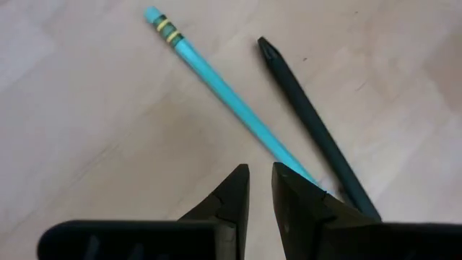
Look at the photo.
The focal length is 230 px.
If I stand where the camera is, which way do I move my hand to go from the black pen seen at (310, 118) to the teal pencil seen at (216, 79), right or left? Answer: left
Turning the image 90 degrees counterclockwise, in which half would the black pen seen at (310, 118) land, top or bottom? Answer: top
